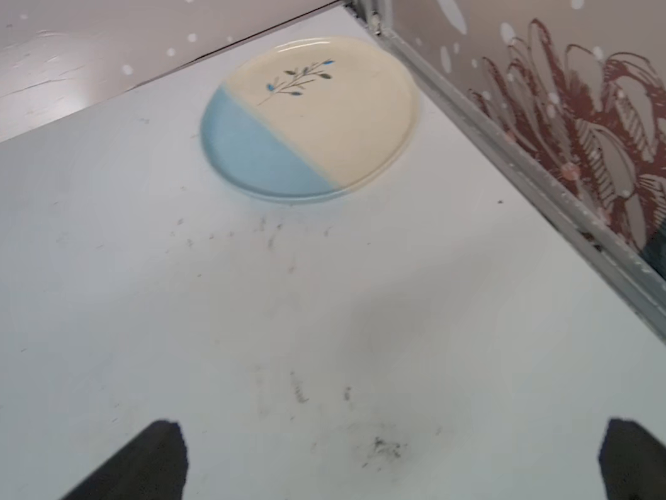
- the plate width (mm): 205
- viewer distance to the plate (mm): 403
